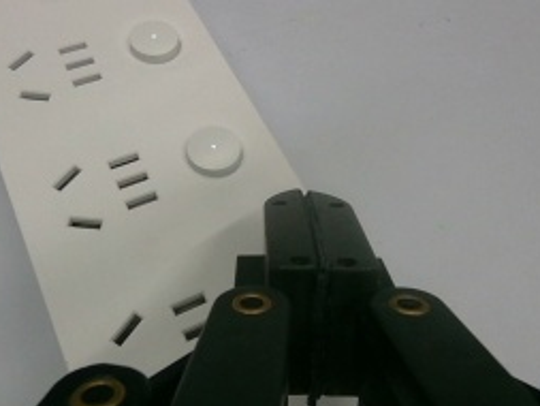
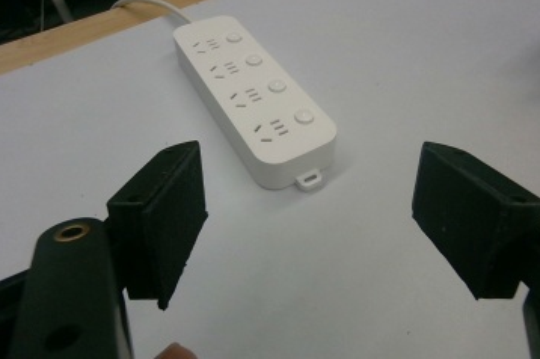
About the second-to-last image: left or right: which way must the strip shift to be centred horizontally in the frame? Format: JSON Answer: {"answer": "right"}
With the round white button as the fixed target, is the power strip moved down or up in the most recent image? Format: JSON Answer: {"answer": "up"}
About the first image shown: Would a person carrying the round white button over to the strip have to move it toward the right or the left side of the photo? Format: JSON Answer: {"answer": "left"}
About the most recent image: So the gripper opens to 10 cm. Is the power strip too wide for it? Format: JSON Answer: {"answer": false}
